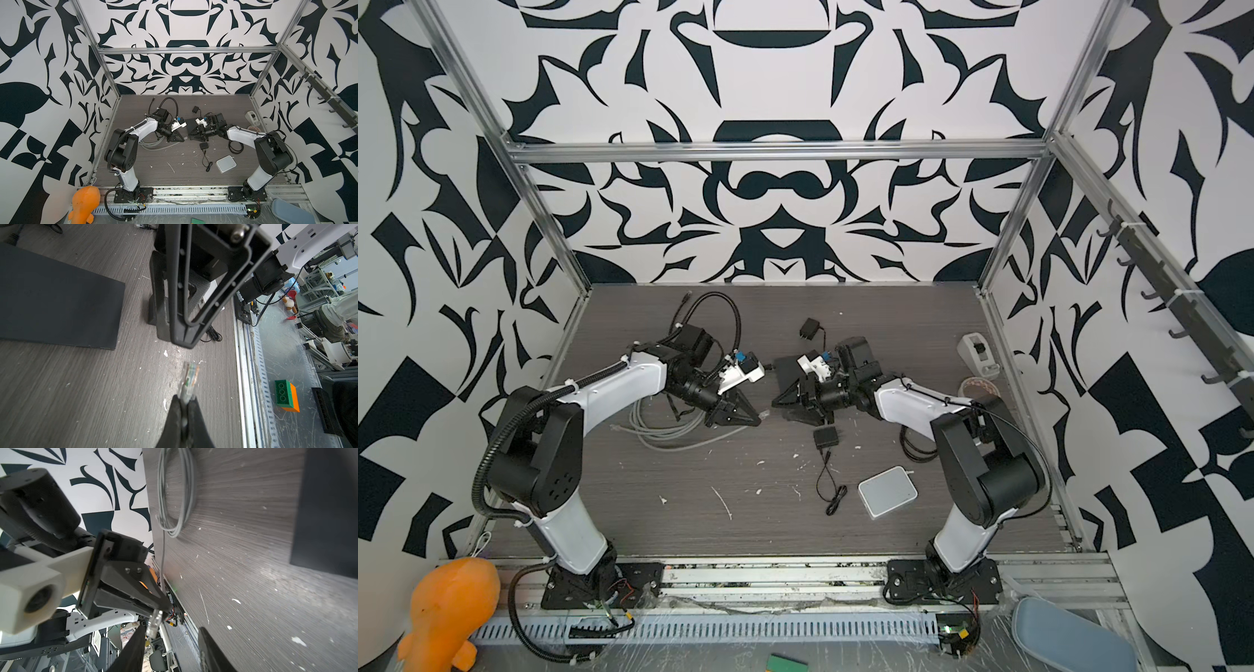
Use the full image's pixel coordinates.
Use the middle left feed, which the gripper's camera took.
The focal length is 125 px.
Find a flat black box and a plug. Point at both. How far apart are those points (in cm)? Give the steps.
Flat black box: at (58, 301), depth ≈ 14.8 cm
Plug: at (190, 378), depth ≈ 8.2 cm
Difference in the image plane ≈ 16.5 cm
Depth difference = 14.8 − 8.2 = 6.6 cm
Total distance = √(difference in the image plane² + depth difference²) = √(16.5² + 6.6²) = 17.8 cm
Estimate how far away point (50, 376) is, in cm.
14.2
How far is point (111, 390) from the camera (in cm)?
16.7
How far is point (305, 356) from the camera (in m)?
0.60
